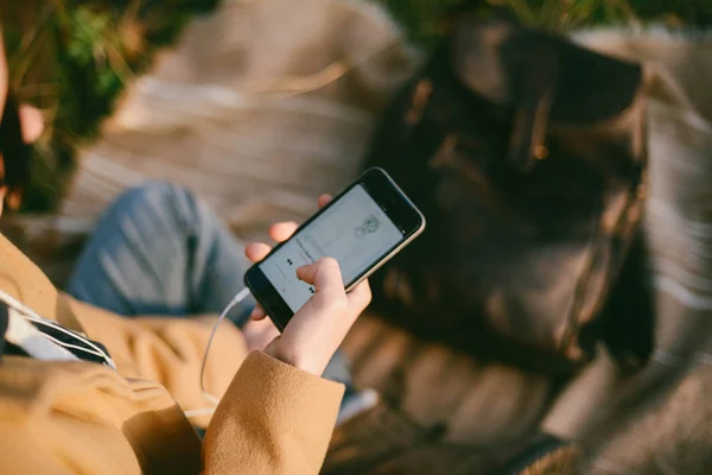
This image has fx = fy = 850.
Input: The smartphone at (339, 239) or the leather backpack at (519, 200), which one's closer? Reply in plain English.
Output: Between the leather backpack at (519, 200) and the smartphone at (339, 239), the lens is nearest to the smartphone.
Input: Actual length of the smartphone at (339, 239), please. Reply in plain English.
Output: At full length, the smartphone at (339, 239) measures close to 13.4 centimetres.
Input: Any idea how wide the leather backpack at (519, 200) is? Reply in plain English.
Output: The leather backpack at (519, 200) has a width of 32.9 centimetres.
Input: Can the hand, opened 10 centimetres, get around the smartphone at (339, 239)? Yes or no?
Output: yes
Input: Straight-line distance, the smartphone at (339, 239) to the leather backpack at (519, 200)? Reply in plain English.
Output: Measured in 3D, the distance from the smartphone at (339, 239) to the leather backpack at (519, 200) is 22.7 centimetres.
